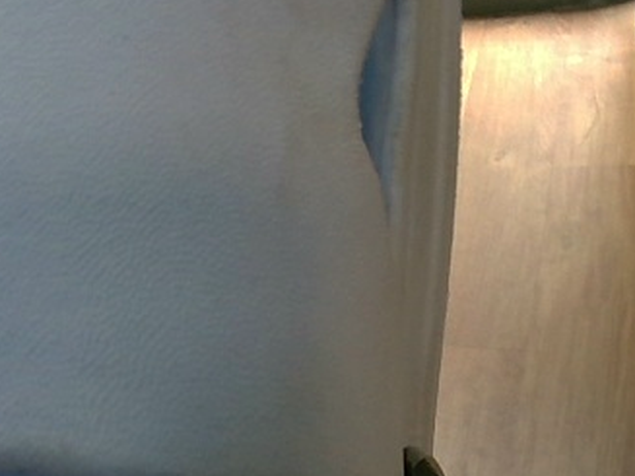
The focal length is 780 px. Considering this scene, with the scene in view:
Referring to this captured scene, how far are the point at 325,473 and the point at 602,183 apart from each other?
73.5 centimetres

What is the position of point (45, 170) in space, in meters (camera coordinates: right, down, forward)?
(-0.023, -0.006, 0.064)

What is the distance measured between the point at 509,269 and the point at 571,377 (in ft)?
0.41

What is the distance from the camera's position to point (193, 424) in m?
0.06

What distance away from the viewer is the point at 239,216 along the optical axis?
0.07 meters

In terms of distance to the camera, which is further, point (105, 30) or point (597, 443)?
point (597, 443)

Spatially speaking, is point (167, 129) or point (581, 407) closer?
point (167, 129)

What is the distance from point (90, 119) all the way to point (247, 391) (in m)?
0.03

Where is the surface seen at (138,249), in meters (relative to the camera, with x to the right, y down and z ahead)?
(-0.015, 0.001, 0.064)

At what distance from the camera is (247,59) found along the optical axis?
0.228 feet

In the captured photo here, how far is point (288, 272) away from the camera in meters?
0.07

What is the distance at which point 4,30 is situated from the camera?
6.7cm

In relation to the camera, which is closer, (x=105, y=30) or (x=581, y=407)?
(x=105, y=30)

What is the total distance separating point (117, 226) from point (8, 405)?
1.7cm

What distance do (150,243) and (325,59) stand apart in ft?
0.08

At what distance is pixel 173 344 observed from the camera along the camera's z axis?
0.06 meters

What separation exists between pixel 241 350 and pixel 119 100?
23 mm

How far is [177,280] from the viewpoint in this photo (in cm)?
6.4

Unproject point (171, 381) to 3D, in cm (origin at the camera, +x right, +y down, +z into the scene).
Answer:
(-1.2, 1.2, 6.2)

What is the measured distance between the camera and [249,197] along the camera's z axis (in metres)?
0.07

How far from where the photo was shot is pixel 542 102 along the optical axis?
86.5 cm
